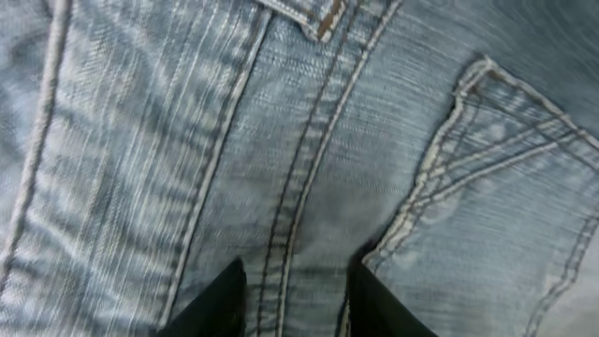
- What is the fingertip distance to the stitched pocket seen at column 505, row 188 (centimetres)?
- 9.4 cm
